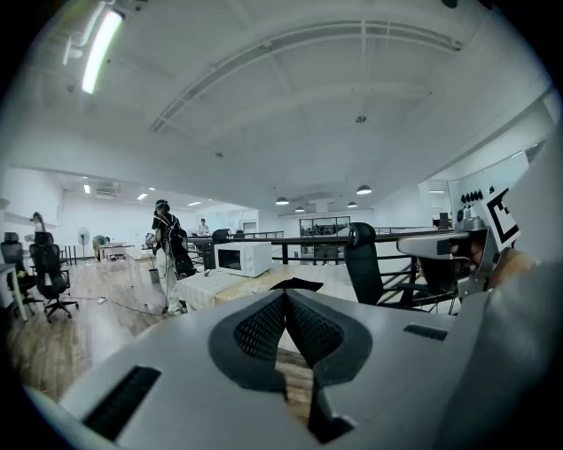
If I drew a straight line from the spot at pixel (244, 114) to the bag at (298, 284), how long would it be? Report lengths in meters. Round it. Answer: about 3.1 m
If I drew a straight line from the spot at pixel (317, 148) to the spot at pixel (181, 151), how long would it be? Report lengths in meters. Round it. Answer: about 3.5 m
Now determine: the spot at pixel (244, 114) or the bag at (298, 284), which is farther from the camera? Answer: the spot at pixel (244, 114)
